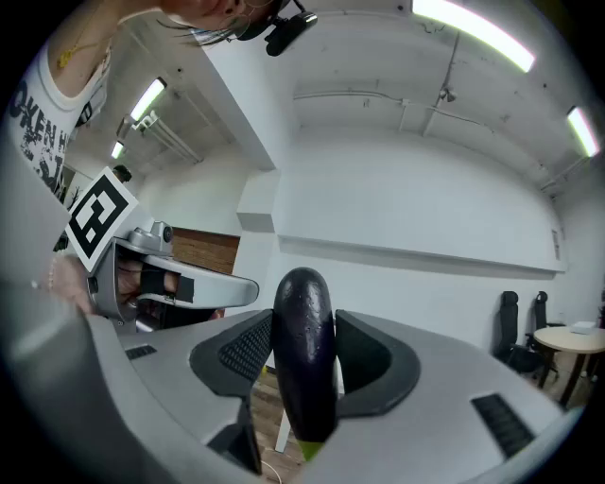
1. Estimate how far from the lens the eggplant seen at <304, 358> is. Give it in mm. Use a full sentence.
In this image, the depth of the eggplant seen at <304, 358> is roughly 80 mm.
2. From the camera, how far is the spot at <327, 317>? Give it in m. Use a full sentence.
The spot at <327, 317> sits 0.098 m from the camera.
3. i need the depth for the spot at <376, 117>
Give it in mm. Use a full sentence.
In this image, the depth of the spot at <376, 117> is roughly 1389 mm.
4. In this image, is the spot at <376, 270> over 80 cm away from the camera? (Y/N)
Y.
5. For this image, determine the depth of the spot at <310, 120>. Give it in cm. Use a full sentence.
From the lens, the spot at <310, 120> is about 166.2 cm away.
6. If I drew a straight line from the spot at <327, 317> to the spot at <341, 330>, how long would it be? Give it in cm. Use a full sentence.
The spot at <341, 330> lies at a distance from the spot at <327, 317> of about 1.4 cm.
